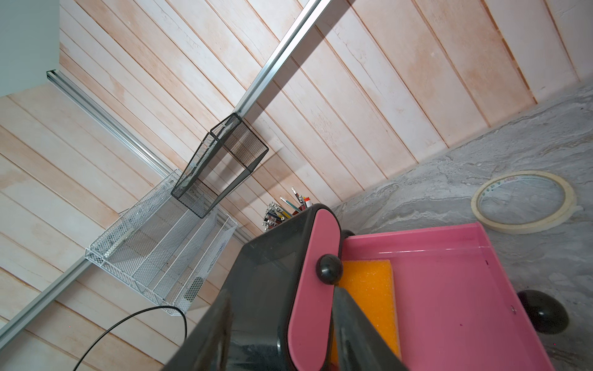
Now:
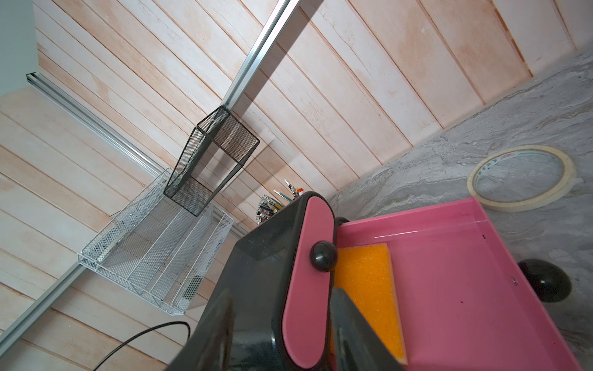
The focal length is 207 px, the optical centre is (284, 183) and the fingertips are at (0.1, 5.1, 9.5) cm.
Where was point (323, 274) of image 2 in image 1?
[328, 286]
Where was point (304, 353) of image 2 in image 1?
[307, 361]
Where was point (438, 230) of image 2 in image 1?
[442, 251]
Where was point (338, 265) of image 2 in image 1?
[342, 279]
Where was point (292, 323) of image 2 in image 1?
[296, 332]
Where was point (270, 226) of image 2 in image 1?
[277, 234]
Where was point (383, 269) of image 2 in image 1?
[384, 285]
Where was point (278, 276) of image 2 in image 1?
[285, 287]
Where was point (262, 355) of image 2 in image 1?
[267, 359]
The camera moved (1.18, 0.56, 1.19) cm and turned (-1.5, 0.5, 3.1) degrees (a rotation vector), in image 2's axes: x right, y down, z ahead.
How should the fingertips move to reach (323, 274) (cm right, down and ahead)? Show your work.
Same point in image 1: (328, 286)
Lens distortion: small
With the camera's turn undone = (328, 286) rotated by (1.5, -0.5, -3.1) degrees = (331, 277)
Parallax in x = 331 - 323 = 8 px, too small to triangulate
Estimated depth ~ 23.1 cm
Right of the camera ~ 4.3 cm
Down from the camera ~ 9.5 cm
Offset = (right, down, depth) - fingertips = (4.3, 9.5, 23.1) - (0.1, 5.1, 9.5) = (4.2, 4.4, 13.6) cm
Between the fingers? no
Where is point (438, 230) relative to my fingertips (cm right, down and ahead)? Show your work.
Same point in image 1: (442, 251)
Lens distortion: small
With the camera's turn undone = (442, 251) rotated by (1.5, -0.5, -3.1) degrees = (441, 236)
Parallax in y = 236 - 230 = 6 px, too small to triangulate
Estimated depth ~ 25.9 cm
Right of the camera ~ 19.3 cm
Down from the camera ~ 5.5 cm
Offset = (right, down, depth) - fingertips = (19.3, 5.5, 25.9) - (0.1, 5.1, 9.5) = (19.2, 0.4, 16.4) cm
Between the fingers? no
